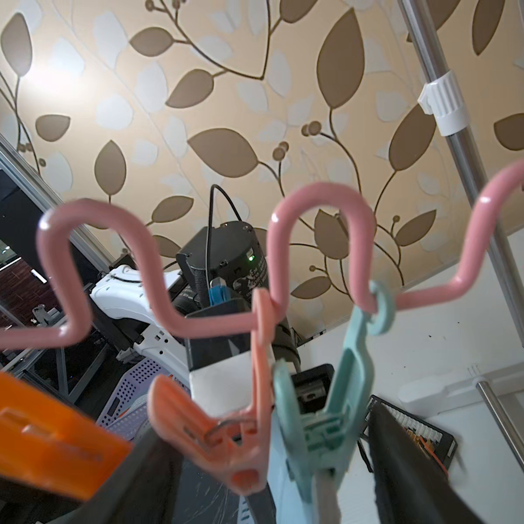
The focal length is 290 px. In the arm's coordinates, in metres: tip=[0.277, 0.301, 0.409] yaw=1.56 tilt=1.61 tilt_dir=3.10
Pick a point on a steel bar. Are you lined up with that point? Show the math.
Steel bar: pixel (424, 22)
Going straight down, the gripper lands at: (274, 424)
Gap right in the image ≈ 0.194 m
Gap up in the image ≈ 0.247 m
Image right, in the arm's axes = (cos(yaw), sin(yaw)) = (cos(1.56), sin(1.56)) = (0.011, 1.000)
Image up, in the arm's axes = (-sin(yaw), cos(yaw)) = (-1.000, 0.011)
Move = gap right × image right + gap up × image up = 0.194 × (0.011, 1.000) + 0.247 × (-1.000, 0.011) = (-0.245, 0.197) m
Goal = tip + move = (0.277, 0.301) + (-0.245, 0.197) = (0.032, 0.498) m
Length of the move = √((-0.245)² + 0.197²) = 0.314 m
Lined up (within 0.02 m)? 0.314 ≥ 0.02, so no
